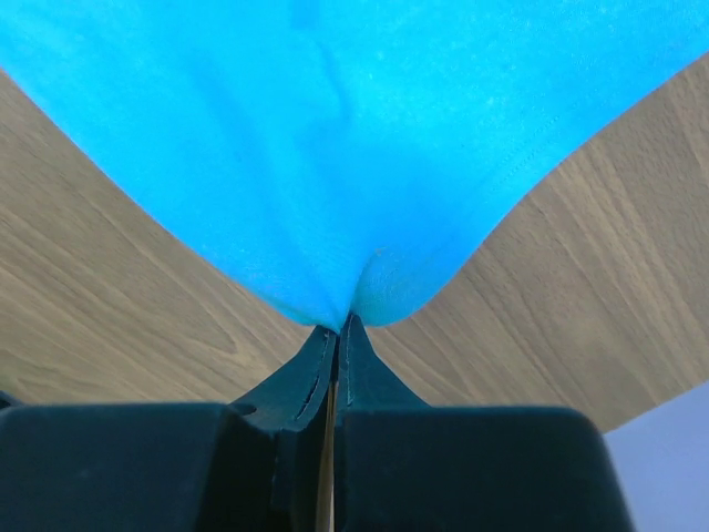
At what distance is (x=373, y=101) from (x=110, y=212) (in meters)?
0.126

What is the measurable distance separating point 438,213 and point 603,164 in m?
0.077

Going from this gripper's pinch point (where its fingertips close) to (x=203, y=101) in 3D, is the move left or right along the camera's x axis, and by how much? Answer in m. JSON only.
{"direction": "left", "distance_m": 0.056}

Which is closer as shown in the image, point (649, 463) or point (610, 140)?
point (610, 140)

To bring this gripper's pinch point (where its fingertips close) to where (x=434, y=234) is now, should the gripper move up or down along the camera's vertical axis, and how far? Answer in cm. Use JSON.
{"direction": "up", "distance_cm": 3.5}

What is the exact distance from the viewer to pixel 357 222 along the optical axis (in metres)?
0.198

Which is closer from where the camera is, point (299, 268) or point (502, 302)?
point (299, 268)

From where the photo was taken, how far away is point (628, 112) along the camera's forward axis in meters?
0.184

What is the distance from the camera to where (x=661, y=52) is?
17.0 centimetres

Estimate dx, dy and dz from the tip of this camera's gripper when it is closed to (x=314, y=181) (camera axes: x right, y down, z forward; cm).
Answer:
(-1.3, -5.7, 4.1)

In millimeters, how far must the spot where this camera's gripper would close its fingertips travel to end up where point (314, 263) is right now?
56

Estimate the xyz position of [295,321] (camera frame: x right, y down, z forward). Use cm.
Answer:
(-3.1, 2.7, 22.2)

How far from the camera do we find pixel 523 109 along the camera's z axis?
0.178 meters

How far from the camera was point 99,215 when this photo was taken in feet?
0.641

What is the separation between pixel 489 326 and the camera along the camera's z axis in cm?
23.2

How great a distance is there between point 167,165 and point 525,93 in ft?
0.499

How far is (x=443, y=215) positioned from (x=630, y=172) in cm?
8.7

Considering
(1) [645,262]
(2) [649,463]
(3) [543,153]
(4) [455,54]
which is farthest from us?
(2) [649,463]

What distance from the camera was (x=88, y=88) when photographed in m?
0.172

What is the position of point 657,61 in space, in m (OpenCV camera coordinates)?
(0.120, -0.083, 0.172)

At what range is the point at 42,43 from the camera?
0.162m

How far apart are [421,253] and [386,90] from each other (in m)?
0.074

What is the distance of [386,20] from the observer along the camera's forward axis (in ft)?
0.520

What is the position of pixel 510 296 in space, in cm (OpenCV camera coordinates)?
(7.9, 1.4, 22.4)

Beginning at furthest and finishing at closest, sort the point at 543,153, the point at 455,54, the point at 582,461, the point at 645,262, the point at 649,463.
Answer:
the point at 649,463, the point at 645,262, the point at 543,153, the point at 455,54, the point at 582,461

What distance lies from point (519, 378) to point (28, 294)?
26.2 centimetres

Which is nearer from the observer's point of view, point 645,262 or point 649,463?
point 645,262
